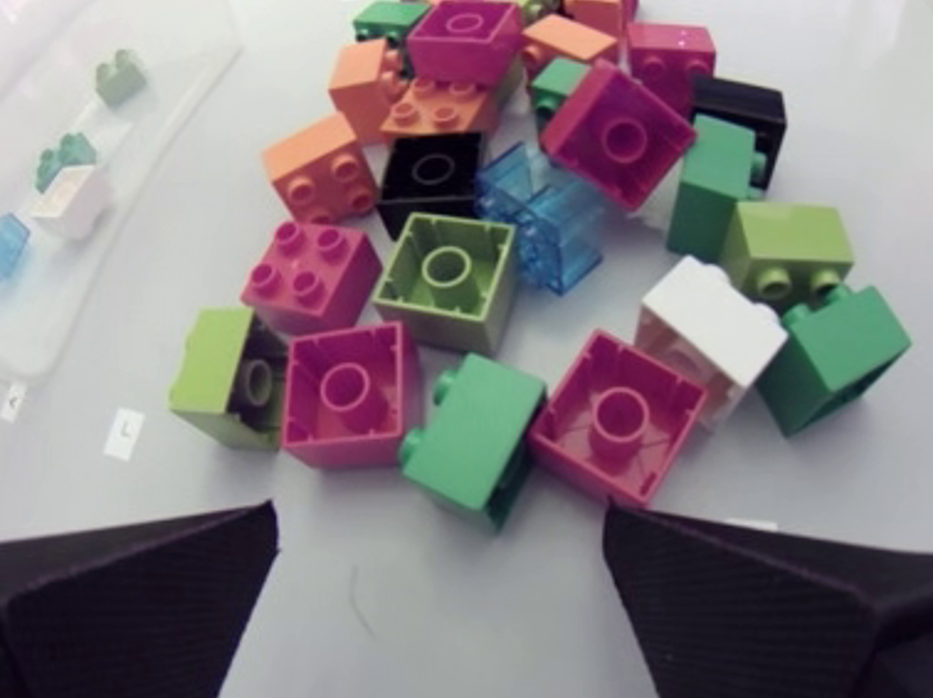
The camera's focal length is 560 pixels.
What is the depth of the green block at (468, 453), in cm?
12.1
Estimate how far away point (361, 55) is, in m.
0.190
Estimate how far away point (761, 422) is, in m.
0.133
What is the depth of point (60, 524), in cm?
16.7
